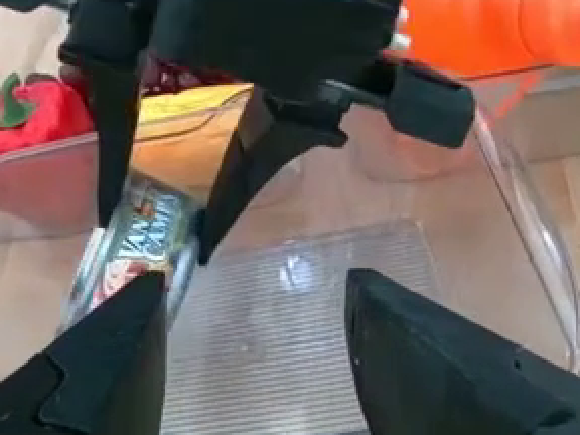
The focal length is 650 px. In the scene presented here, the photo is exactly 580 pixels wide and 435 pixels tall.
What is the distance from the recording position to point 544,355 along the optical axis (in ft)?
1.077

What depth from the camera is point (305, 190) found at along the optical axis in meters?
0.395

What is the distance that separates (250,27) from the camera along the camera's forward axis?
0.510 feet

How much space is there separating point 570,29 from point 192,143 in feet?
0.608

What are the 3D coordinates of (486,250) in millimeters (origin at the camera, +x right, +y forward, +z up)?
(100, 361, -17)

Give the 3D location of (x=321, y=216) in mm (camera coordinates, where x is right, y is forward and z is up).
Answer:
(16, 384, 1)

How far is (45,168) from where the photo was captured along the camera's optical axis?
1.100 ft

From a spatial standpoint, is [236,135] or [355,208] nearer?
[236,135]

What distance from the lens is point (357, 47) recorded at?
162 millimetres

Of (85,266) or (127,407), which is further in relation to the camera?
(85,266)

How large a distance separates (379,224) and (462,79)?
0.305ft

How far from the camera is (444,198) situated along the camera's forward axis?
381mm

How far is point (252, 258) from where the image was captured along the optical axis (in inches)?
14.77

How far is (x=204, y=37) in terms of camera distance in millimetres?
157

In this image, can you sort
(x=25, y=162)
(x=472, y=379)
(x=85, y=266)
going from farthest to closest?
(x=25, y=162)
(x=85, y=266)
(x=472, y=379)

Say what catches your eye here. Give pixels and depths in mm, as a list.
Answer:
- can [135, 244]: 245 mm

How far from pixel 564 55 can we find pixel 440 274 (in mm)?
124

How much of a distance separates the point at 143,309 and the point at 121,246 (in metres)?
0.163
